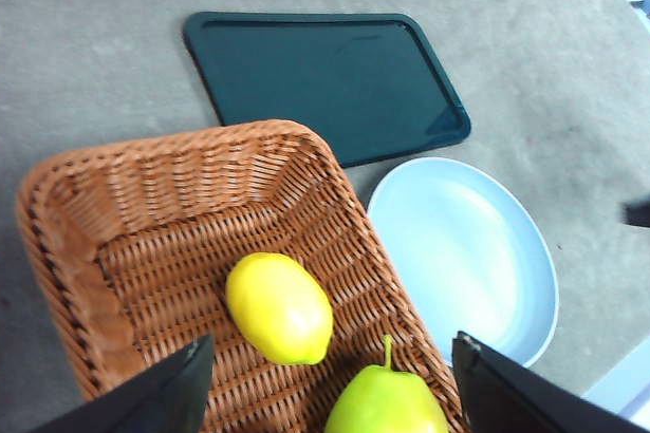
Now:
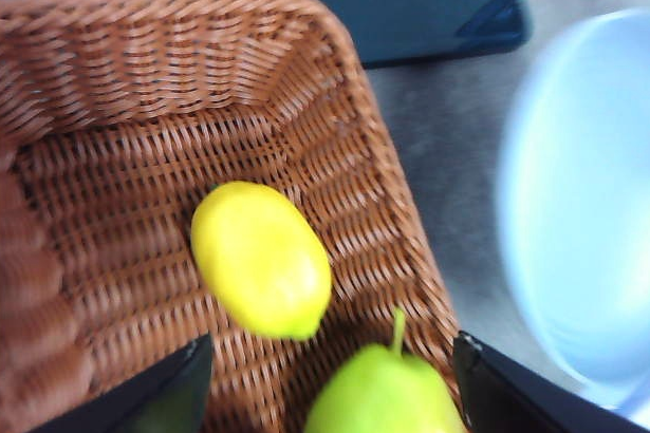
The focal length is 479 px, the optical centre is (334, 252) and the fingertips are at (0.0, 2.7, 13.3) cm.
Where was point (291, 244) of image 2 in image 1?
[301, 290]
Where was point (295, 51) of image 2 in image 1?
[290, 160]
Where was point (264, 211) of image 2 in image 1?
[280, 269]
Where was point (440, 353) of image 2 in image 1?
[423, 367]
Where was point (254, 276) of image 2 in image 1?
[275, 316]
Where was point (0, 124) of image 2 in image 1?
[88, 229]
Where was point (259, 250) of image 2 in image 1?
[278, 297]
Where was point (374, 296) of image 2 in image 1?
[368, 332]
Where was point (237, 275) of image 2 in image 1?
[263, 316]
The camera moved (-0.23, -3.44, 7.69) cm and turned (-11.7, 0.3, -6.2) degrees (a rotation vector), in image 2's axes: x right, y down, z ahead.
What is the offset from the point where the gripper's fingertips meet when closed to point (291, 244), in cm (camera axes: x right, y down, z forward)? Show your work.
Match in image 1: (301, 290)
Lens distortion: small
Corrected for the turn = (301, 290) rotated by (11.7, -0.3, 6.2) degrees = (300, 188)
Disparity in y = 188 − 244 = -56 px
Pixels from centre = 188 − 252 = -64 px
Depth = (focal length × move down − pixels from centre × move ahead) ÷ disparity = (479 × (-3.44) − (-64) × 7.69) ÷ (-56) = (-1647.76 − (-492.16)) ÷ (-56) = -1155.6 ÷ (-56) = 20.6 cm
Right of the camera = (x − centre x) × depth ÷ focal length = (291 − 334) × 20.6 ÷ 479 = -1.8 cm
Down from the camera = (y − centre y) × depth ÷ focal length = (244 − 252) × 20.6 ÷ 479 = -0.3 cm
From the fingertips = (right, down, depth) − fingertips = (-1.8, -0.3, 20.6) − (0.0, 2.7, 13.3) = (-1.8, -3.0, 7.3) cm
Between the fingers? no
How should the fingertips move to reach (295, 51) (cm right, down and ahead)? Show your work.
Match in image 1: (290, 160)
Lens distortion: small
Corrected for the turn = (290, 160) rotated by (11.7, -0.3, 6.2) degrees = (301, 48)
Disparity in x = 301 − 295 = 6 px, too small to triangulate
Depth by eye ≈ 25.3 cm
Right of the camera = (x − centre x) × depth ÷ focal length = (295 − 334) × 25.3 ÷ 479 = -2.1 cm
Down from the camera = (y − centre y) × depth ÷ focal length = (51 − 252) × 25.3 ÷ 479 = -10.6 cm
From the fingertips = (right, down, depth) − fingertips = (-2.1, -10.6, 25.3) − (0.0, 2.7, 13.3) = (-2.1, -13.3, 12.0) cm
Between the fingers? no
